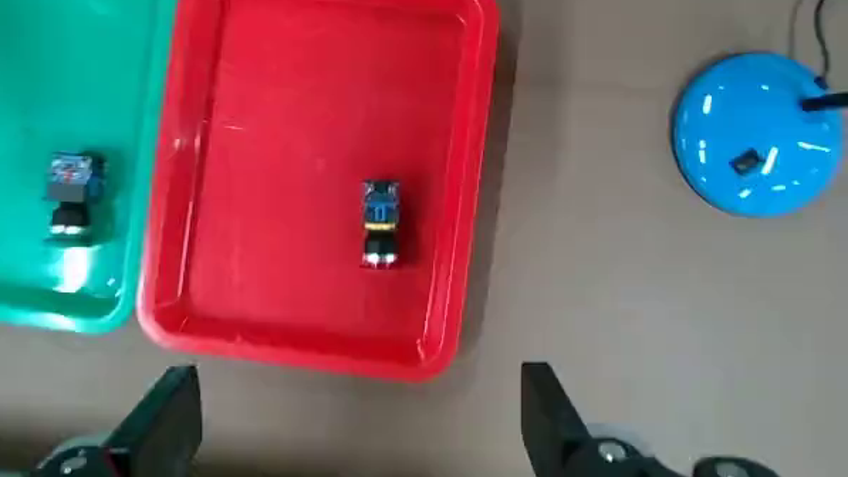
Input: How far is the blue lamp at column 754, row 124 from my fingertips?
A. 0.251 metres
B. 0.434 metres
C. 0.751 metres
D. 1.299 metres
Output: B. 0.434 metres
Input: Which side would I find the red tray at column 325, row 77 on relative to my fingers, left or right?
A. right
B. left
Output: B. left
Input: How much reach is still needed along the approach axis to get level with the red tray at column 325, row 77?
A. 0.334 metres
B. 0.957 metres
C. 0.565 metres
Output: A. 0.334 metres
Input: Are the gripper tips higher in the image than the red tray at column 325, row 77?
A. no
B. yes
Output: A. no
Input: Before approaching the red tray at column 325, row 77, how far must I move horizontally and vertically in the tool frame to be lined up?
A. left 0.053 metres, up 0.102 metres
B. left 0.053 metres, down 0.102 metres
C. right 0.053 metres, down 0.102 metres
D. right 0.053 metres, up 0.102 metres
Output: A. left 0.053 metres, up 0.102 metres
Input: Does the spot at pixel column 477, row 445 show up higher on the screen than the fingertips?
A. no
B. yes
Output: A. no
